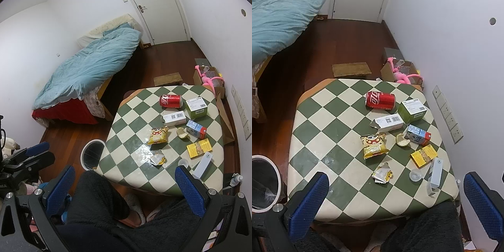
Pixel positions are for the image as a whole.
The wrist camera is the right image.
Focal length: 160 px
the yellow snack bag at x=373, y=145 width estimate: 7.3 centimetres
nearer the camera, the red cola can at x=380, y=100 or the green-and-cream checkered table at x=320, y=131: The green-and-cream checkered table
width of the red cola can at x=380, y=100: 6.7 centimetres
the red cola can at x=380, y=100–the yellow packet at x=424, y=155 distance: 26.4 centimetres
